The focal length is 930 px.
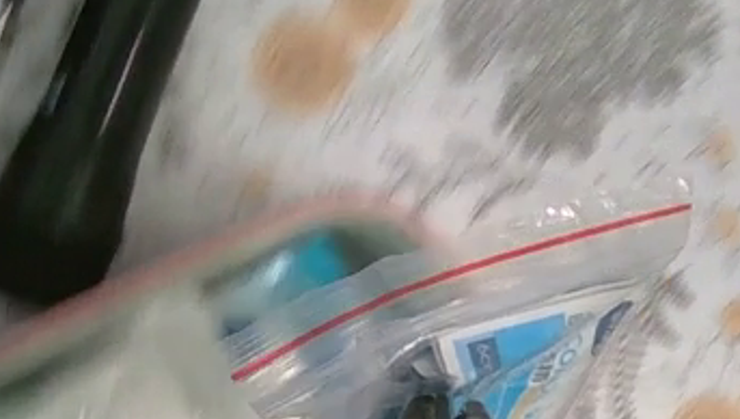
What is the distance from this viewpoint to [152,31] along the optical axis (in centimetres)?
34.0

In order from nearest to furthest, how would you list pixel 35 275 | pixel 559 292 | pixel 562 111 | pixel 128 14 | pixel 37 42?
pixel 559 292 → pixel 35 275 → pixel 128 14 → pixel 37 42 → pixel 562 111

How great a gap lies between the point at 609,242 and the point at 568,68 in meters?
0.25

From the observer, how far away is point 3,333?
0.35m

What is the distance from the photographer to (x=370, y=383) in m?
0.17

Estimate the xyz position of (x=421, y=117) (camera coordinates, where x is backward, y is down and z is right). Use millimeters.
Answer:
(-389, -37, 22)

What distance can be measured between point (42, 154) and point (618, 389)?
9.65 inches

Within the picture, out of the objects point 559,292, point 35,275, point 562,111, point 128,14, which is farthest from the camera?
point 562,111

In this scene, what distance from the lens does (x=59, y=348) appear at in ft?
0.98

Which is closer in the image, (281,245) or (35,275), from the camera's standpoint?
(35,275)

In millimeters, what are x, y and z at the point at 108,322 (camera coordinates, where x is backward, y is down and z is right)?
(-310, 38, -85)

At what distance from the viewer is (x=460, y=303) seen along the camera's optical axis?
15.9 centimetres

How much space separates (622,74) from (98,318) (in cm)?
24.3

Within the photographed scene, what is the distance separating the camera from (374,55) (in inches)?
15.32

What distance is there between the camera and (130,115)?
13.21 inches

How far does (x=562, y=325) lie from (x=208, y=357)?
7.70 inches

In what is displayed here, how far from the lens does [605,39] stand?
40.8cm

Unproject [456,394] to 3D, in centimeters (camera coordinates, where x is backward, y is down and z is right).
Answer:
(-15.7, 3.2, 1.5)

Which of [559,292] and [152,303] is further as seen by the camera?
[152,303]

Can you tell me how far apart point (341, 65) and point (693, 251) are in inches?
6.84

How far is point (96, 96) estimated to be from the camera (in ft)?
1.08

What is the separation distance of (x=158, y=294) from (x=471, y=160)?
143mm
